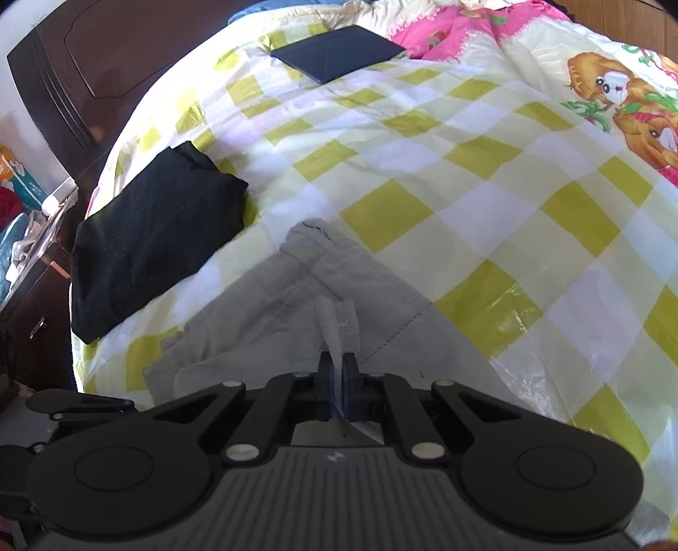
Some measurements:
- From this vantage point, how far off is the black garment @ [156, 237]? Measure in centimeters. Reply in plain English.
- The scene depth at the black garment @ [156, 237] is 29.1 cm.
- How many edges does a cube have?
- 12 edges
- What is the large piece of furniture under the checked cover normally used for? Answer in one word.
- Sleeping
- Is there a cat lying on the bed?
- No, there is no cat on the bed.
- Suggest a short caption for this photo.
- Robot gripper handling cloth on a bed
